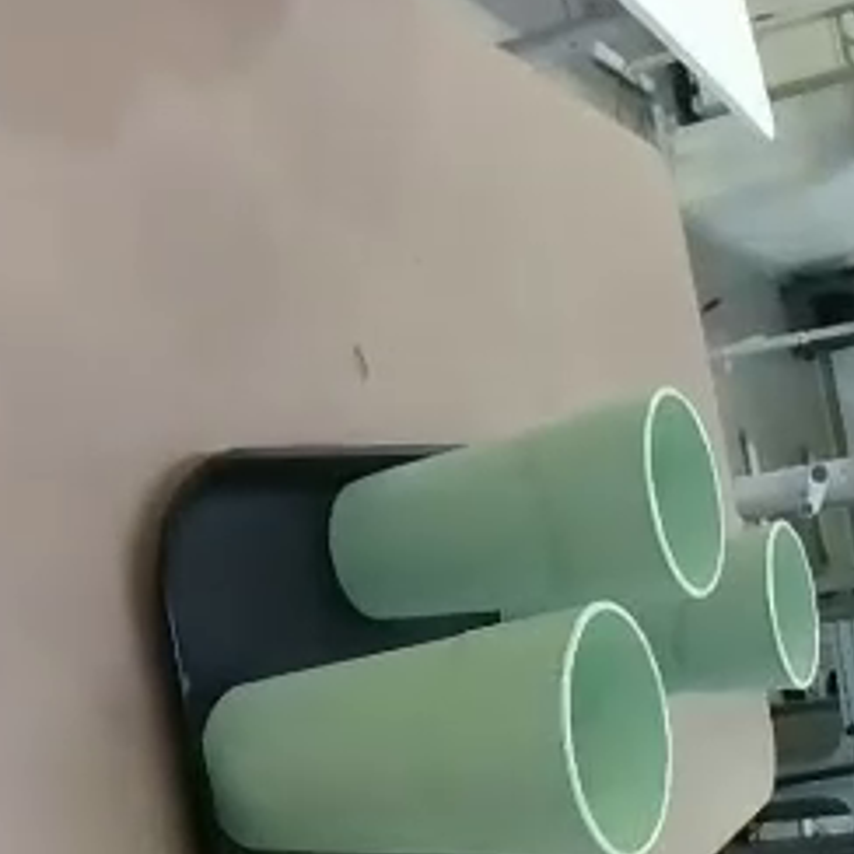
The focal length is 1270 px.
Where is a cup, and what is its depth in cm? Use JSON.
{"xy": [509, 743], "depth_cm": 38.9}
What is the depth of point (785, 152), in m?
3.927
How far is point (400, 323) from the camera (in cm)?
64.1
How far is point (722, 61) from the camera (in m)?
1.439
